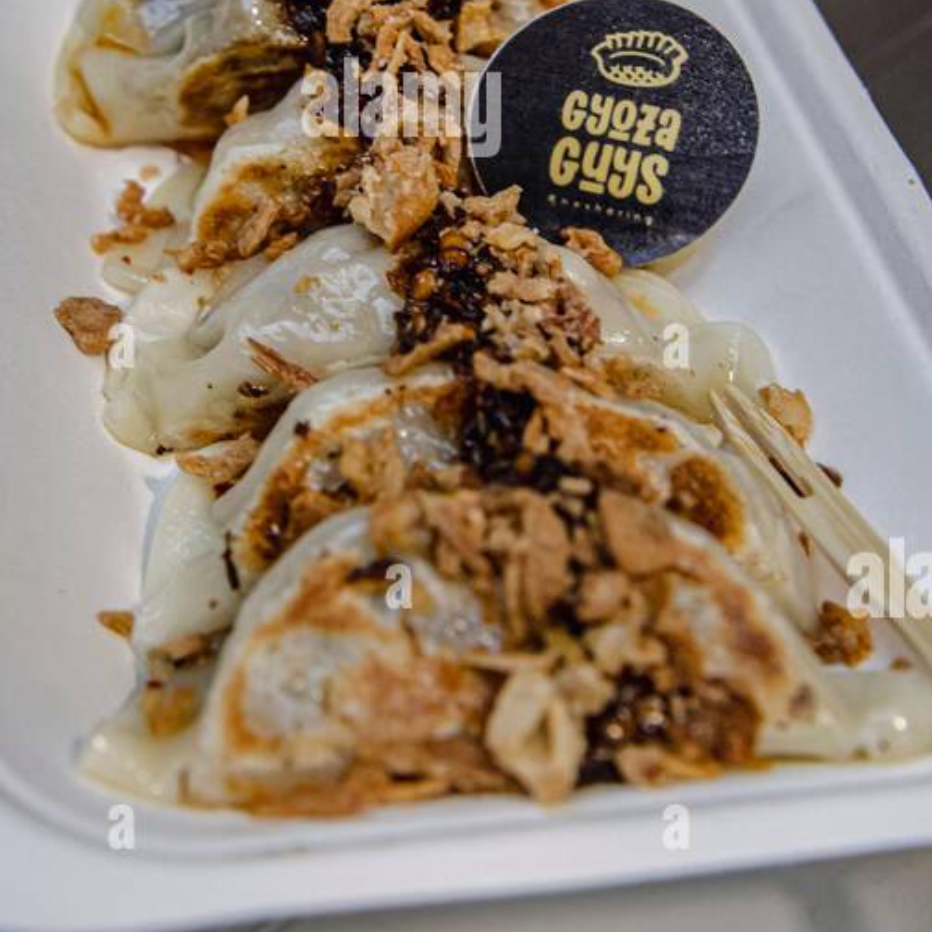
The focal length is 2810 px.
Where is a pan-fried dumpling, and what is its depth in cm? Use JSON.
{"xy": [516, 699], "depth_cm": 32.2}
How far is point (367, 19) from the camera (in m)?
0.397
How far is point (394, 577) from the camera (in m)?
0.333
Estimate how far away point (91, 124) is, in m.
0.413
